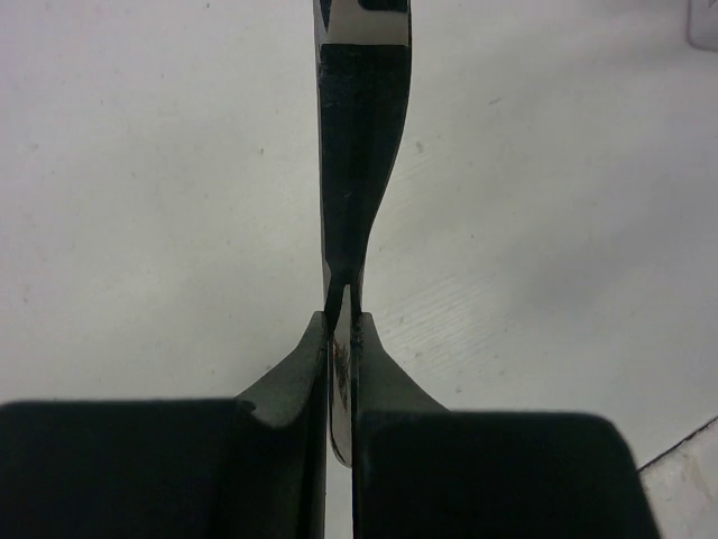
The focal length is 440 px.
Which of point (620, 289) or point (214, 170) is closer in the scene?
point (214, 170)

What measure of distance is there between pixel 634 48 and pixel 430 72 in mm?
154

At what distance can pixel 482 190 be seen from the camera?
0.952 feet

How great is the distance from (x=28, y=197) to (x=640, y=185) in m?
0.395

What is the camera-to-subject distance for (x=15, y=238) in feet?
0.819

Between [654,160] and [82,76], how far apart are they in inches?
14.98

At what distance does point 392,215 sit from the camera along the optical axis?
0.921ft

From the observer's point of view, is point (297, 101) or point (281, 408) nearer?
point (281, 408)

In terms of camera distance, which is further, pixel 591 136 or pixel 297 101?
pixel 591 136

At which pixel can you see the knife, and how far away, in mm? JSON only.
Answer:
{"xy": [361, 146], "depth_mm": 99}

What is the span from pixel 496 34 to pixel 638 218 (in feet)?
0.532

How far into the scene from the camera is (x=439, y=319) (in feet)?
0.932

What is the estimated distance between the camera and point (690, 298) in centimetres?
31.1

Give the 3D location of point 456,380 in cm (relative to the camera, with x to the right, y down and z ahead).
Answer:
(5.9, 7.0, 28.5)

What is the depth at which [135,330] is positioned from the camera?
0.846 ft

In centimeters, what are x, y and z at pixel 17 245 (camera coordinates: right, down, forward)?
(-20.2, -1.6, 25.0)

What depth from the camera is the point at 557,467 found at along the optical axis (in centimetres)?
3.1

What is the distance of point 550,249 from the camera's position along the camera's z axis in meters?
0.296
